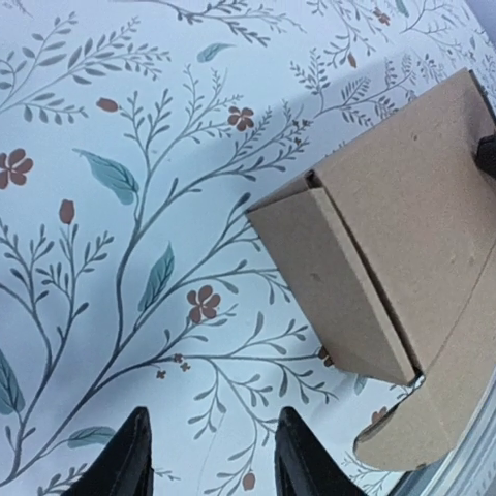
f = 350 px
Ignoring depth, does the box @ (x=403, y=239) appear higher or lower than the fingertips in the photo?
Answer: Higher.
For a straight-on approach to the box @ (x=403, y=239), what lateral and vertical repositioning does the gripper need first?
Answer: 0.071 m right, then 0.038 m up.
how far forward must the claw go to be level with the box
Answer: 0.047 m.
